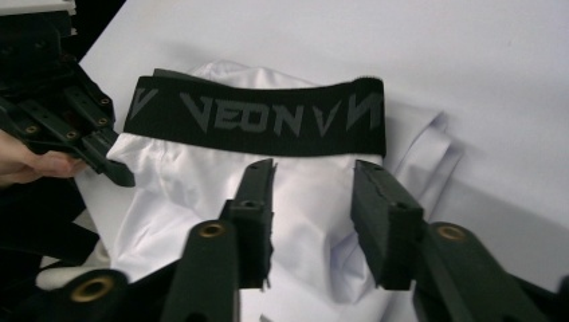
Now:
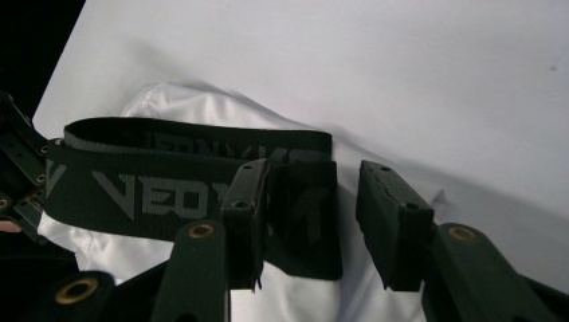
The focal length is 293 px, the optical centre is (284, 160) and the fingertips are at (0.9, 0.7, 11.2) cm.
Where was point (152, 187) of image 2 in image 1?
[225, 107]
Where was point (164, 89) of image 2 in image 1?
[222, 63]
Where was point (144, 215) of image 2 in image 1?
[215, 129]
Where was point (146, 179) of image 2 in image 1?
[221, 101]
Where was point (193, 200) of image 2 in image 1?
[256, 118]
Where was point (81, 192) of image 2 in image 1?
[169, 109]
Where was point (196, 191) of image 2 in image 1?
[259, 111]
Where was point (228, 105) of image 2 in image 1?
[277, 76]
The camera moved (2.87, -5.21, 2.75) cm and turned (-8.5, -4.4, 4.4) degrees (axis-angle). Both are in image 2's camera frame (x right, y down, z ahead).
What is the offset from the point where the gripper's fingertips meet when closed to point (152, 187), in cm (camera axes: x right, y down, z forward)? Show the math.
Match in image 1: (225, 107)
Lens distortion: small
With the camera's turn undone = (225, 107) rotated by (8.5, 4.4, -4.4) degrees = (241, 66)
Disparity in y = 66 - 187 = -121 px
Pixels from centre = 66 - 160 = -94 px
Depth = (focal length * move down - pixels from centre * move ahead) / disparity = (293 * (-5.21) - (-94) * 2.75) / (-121) = (-1526.53 - (-258.5)) / (-121) = -1268.03 / (-121) = 10.5 cm
Right of the camera = (x - centre x) * depth / focal length = (152 - 284) * 10.5 / 293 = -4.7 cm
Down from the camera = (y - centre y) * depth / focal length = (187 - 160) * 10.5 / 293 = 1.0 cm
From the fingertips = (right, down, depth) - fingertips = (-4.7, 1.0, 10.5) - (0.9, 0.7, 11.2) = (-5.6, 0.3, -0.7) cm
Would closing now pinch that exact spot? no
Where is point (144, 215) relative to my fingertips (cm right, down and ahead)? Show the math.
Match in image 1: (215, 129)
Lens distortion: small
With the camera's turn undone = (215, 129) rotated by (8.5, 4.4, -4.4) degrees = (233, 90)
Disparity in y = 90 - 215 = -125 px
Pixels from centre = 90 - 160 = -70 px
Depth = (focal length * move down - pixels from centre * move ahead) / disparity = (293 * (-5.21) - (-70) * 2.75) / (-125) = (-1526.53 - (-192.5)) / (-125) = -1334.03 / (-125) = 10.7 cm
Right of the camera = (x - centre x) * depth / focal length = (144 - 284) * 10.7 / 293 = -5.1 cm
Down from the camera = (y - centre y) * depth / focal length = (215 - 160) * 10.7 / 293 = 2.0 cm
From the fingertips = (right, down, depth) - fingertips = (-5.1, 2.0, 10.7) - (0.9, 0.7, 11.2) = (-6.0, 1.3, -0.5) cm
Would closing now pinch that exact spot? no
